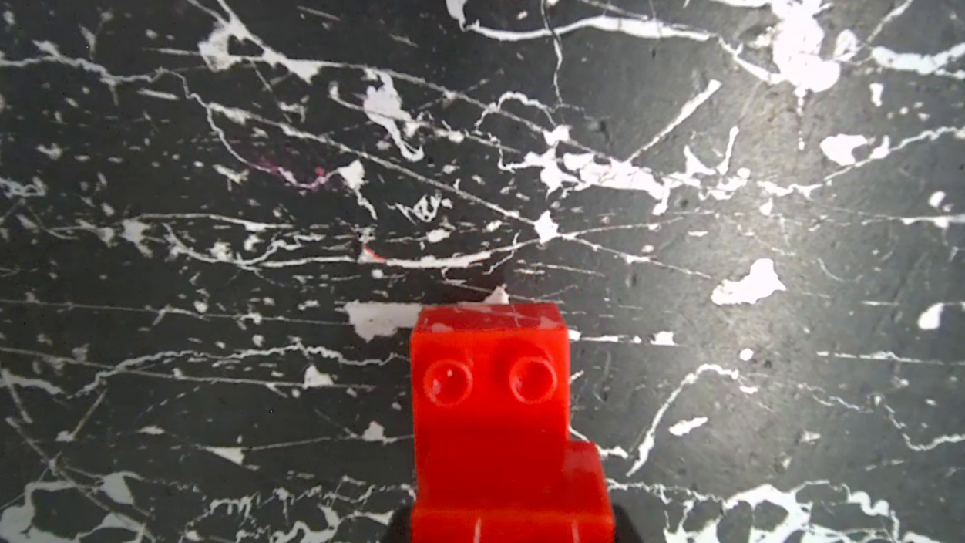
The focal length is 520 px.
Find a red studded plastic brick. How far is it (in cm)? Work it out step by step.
Location: (511, 518)
Opposite edges: (415, 504), (609, 503)
Span in the image = sqrt((609 - 415)^2 + (504 - 503)^2) = 194 px
Actual span ≈ 2.9 cm
Distance = focal length * actual span / span in the image = 520 * 2.9 / 194 = 7.8 cm
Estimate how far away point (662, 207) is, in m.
0.14
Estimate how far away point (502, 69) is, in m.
0.13
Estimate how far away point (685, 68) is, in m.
0.13
